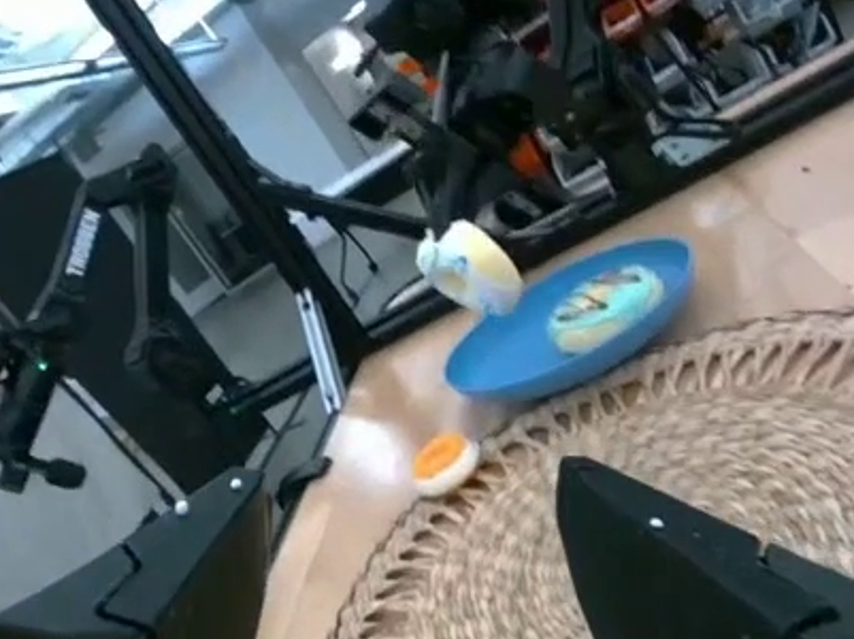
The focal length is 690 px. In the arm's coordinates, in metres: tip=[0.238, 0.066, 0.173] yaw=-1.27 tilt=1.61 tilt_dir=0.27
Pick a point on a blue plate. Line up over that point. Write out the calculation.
Blue plate: at (505, 365)
Spot straight below the gripper: below the image
Error right in the image ≈ 0.027 m
Error up in the image ≈ 0.407 m
Image right, in the arm's axes = (cos(yaw), sin(yaw)) = (cos(-1.27), sin(-1.27)) = (0.296, -0.955)
Image up, in the arm's axes = (-sin(yaw), cos(yaw)) = (0.955, 0.296)
Move = error right × image right + error up × image up = 0.027 × (0.296, -0.955) + 0.407 × (0.955, 0.296) = (0.397, 0.095) m
Target = tip + move = (0.238, 0.066) + (0.397, 0.095) = (0.635, 0.161) m
Length of the move = √(0.397² + 0.095²) = 0.408 m
Lined up to begin with (within 0.02 m)? 0.408 ≥ 0.02, so no
